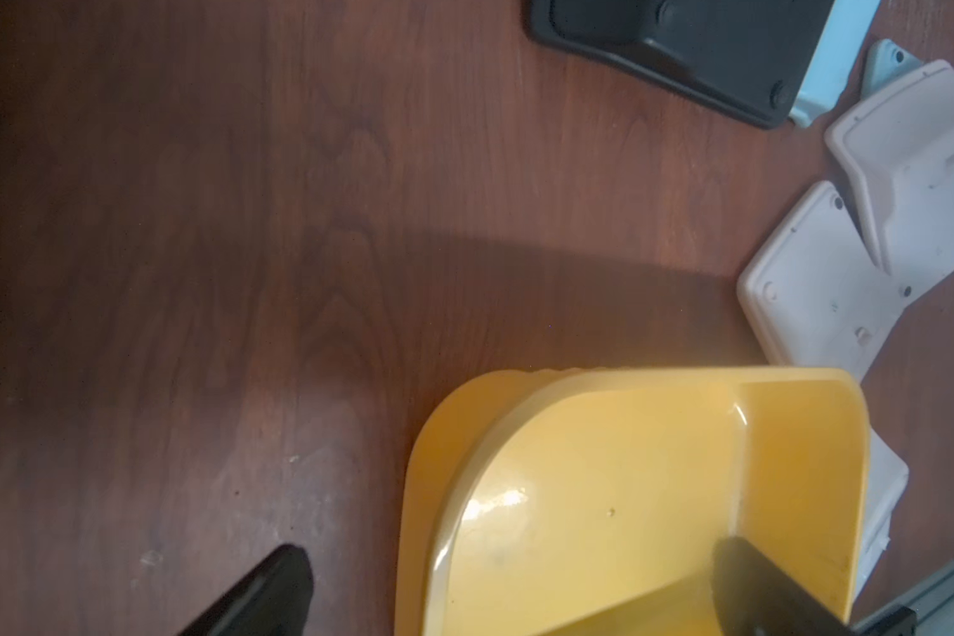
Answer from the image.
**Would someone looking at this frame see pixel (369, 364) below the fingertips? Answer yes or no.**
No

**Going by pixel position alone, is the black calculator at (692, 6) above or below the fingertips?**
Above

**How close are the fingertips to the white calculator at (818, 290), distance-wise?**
27.7cm

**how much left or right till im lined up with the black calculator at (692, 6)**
Right 7.2cm

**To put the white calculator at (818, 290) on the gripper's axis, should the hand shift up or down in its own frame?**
Down

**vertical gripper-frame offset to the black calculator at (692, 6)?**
Up 11.4cm

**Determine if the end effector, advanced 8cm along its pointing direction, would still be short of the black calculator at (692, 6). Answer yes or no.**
Yes

